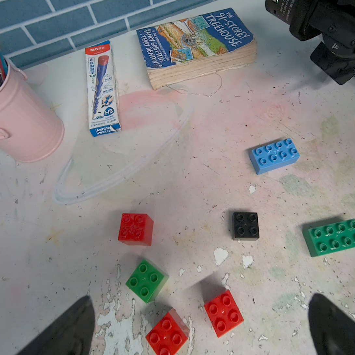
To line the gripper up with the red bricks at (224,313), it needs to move 1.0 inches right.
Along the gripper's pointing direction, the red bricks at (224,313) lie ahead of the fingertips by 3.2 inches.
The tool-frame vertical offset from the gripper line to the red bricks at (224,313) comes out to 5.5 inches down.
